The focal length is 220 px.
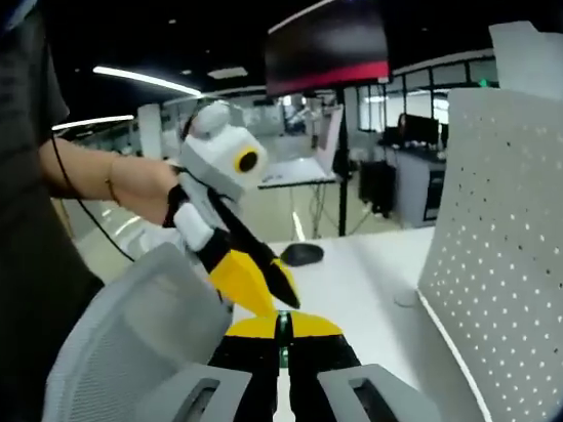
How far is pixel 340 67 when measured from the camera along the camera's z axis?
53.6cm

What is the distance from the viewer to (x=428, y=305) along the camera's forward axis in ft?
1.030

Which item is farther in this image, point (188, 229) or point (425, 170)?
point (425, 170)

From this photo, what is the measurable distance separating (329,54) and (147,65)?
4.325 meters

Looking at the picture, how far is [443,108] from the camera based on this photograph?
3005mm

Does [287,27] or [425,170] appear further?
[425,170]

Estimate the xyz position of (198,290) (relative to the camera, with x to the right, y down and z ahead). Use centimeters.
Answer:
(-13.4, 12.8, 31.7)

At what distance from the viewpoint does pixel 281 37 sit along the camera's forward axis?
0.685 metres

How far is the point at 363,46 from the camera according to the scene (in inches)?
17.63

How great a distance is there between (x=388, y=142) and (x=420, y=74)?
273.2 cm

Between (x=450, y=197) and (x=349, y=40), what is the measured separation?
53.4 cm

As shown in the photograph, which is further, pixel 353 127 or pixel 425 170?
pixel 353 127

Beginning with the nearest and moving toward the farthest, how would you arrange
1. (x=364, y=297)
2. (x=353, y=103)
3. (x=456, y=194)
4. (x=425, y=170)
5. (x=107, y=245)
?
(x=456, y=194)
(x=364, y=297)
(x=425, y=170)
(x=107, y=245)
(x=353, y=103)

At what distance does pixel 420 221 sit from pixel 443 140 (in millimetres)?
1958

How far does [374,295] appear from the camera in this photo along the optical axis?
369 mm

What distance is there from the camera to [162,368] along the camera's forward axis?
0.193 m

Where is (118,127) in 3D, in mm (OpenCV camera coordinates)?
(-4659, -2388, 4580)

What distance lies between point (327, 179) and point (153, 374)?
2.297 ft

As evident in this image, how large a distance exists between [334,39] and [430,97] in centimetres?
441.8

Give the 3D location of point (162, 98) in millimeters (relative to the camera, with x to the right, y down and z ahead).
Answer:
(-3330, -3139, 4830)

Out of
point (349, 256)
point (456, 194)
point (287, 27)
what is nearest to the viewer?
point (456, 194)

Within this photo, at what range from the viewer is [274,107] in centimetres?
500.9

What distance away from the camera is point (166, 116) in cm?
501.4
